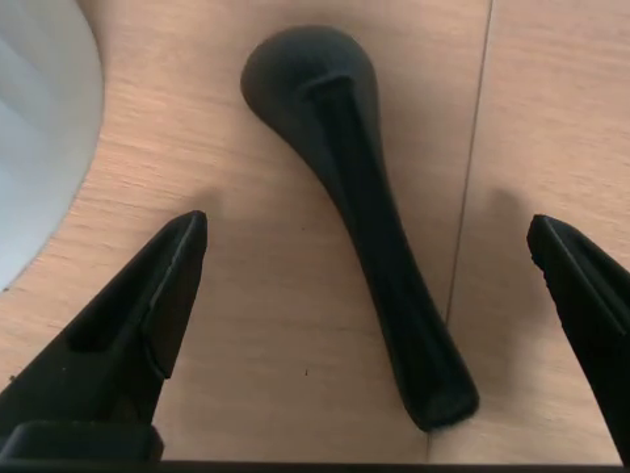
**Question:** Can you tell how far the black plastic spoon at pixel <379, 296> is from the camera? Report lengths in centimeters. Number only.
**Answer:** 13.6

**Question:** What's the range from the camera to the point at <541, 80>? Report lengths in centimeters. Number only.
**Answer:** 14.9

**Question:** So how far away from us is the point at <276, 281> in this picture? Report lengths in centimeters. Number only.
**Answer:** 14.7

